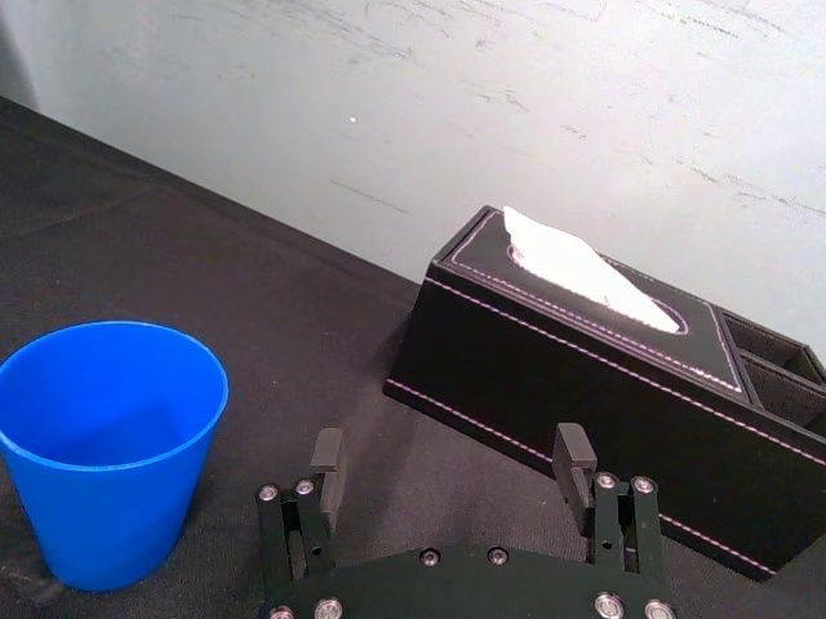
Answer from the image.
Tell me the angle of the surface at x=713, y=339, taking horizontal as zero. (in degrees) 0
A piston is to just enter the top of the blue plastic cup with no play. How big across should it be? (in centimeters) 6.1
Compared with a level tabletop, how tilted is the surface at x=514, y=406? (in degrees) 89
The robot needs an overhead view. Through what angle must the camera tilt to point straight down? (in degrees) 59
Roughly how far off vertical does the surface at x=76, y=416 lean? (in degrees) 6
